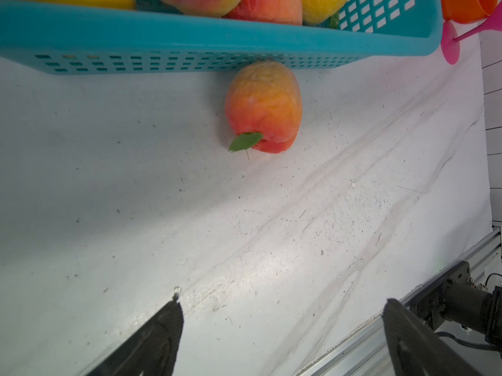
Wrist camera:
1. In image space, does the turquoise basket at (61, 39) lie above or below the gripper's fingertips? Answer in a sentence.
In the image, the turquoise basket at (61, 39) is above the gripper's fingertips.
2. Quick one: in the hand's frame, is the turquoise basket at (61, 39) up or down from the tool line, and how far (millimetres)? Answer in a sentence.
For the arm to point straight at the turquoise basket at (61, 39), its up/down shift in the gripper's own frame is 98 mm up.
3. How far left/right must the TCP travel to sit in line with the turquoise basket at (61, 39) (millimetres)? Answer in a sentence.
Compared with the fingertips, the turquoise basket at (61, 39) sits off to the side by 73 mm to the left.
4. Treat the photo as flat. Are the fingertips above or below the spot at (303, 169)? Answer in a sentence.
The fingertips appear below the spot at (303, 169) in the photo.
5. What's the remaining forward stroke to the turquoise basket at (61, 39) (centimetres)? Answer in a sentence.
Counting only the direction the gripper points, the turquoise basket at (61, 39) is ahead of the jaw tips by 2.3 cm.
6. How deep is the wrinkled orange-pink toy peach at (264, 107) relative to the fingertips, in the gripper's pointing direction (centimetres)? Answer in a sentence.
Along the gripper's pointing direction, the wrinkled orange-pink toy peach at (264, 107) lies ahead of the fingertips by 10.0 cm.
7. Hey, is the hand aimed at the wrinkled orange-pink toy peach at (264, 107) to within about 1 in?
Nope
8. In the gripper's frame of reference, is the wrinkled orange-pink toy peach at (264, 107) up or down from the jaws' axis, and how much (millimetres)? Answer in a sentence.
The gripper's vertical error to the wrinkled orange-pink toy peach at (264, 107), expressed in its own frame, is 68 mm up.
